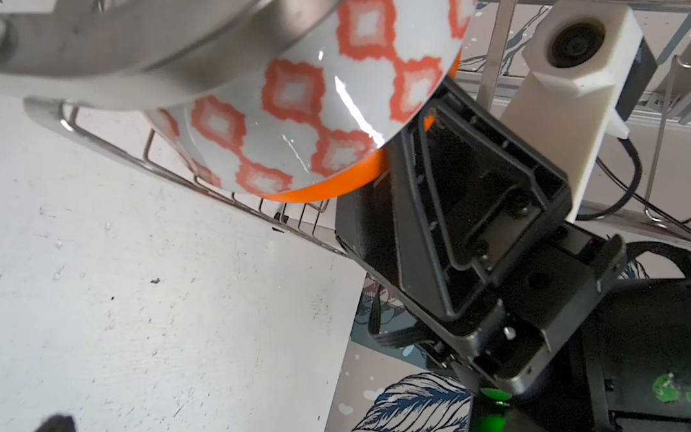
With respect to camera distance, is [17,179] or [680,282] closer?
[17,179]

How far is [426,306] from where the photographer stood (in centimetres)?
15.8

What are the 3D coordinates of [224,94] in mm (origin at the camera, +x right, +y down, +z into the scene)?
(-28, -26, 95)

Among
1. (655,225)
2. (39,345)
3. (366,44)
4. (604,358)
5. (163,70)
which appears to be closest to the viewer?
(163,70)

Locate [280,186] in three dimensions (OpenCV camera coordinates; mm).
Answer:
(-19, -8, 120)

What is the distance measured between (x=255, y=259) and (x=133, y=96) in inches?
12.47

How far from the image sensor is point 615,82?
188mm

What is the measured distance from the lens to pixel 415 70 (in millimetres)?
105

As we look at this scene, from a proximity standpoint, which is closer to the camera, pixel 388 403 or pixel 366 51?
pixel 366 51

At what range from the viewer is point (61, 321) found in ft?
0.640

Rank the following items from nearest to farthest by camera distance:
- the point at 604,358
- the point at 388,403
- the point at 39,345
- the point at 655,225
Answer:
the point at 39,345, the point at 604,358, the point at 655,225, the point at 388,403

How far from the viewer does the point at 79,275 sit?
0.198 metres

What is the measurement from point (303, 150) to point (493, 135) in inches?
2.84

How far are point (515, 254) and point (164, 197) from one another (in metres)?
0.184

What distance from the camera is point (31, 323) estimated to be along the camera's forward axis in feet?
0.590

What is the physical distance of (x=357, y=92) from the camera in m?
0.101

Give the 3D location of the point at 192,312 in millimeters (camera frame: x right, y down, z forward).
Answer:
(-110, 63, 302)

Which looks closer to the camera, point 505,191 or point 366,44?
point 366,44

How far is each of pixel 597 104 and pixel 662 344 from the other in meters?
0.097

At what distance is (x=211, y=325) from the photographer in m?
0.331

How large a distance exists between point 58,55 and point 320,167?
0.065m

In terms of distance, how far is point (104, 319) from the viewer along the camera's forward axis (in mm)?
221
